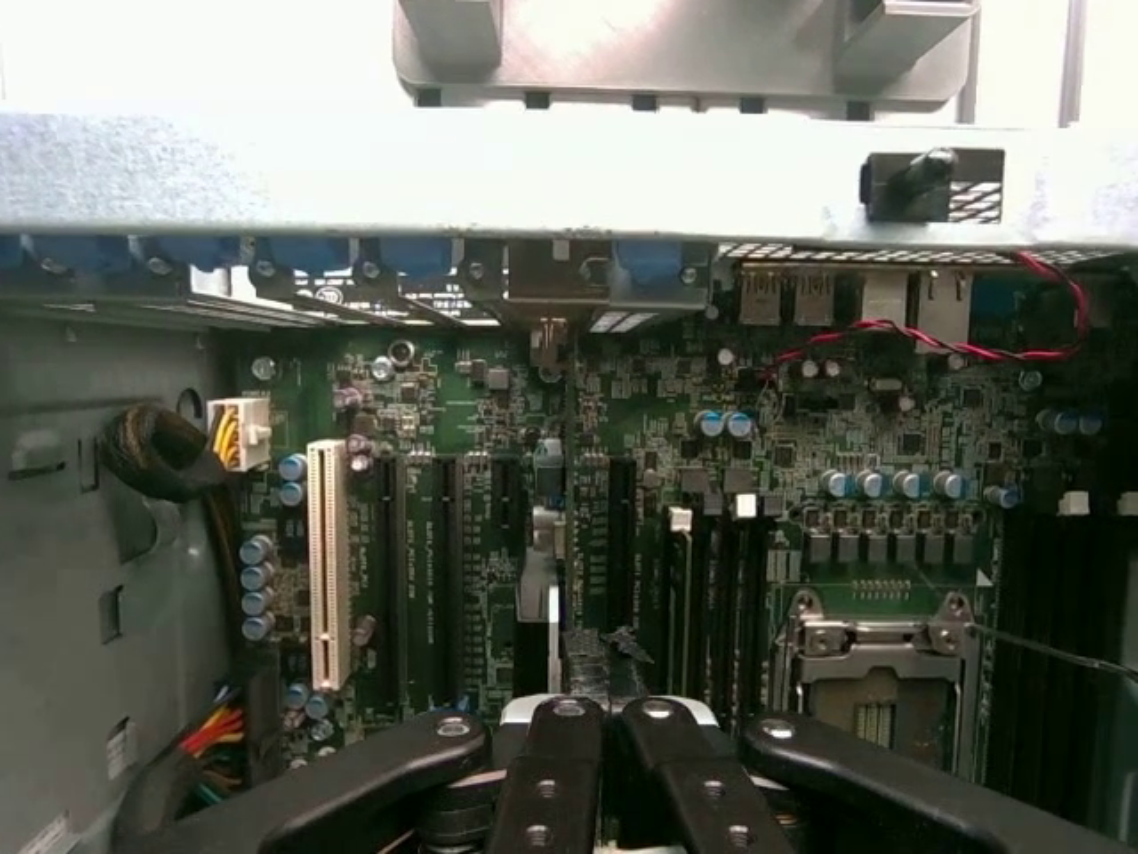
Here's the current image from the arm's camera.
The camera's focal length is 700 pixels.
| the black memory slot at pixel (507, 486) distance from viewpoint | 244 millimeters |
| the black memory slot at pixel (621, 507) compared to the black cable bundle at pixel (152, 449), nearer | the black cable bundle |
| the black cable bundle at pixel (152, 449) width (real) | 30 millimeters |
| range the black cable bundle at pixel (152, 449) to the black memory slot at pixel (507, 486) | 108 millimeters |
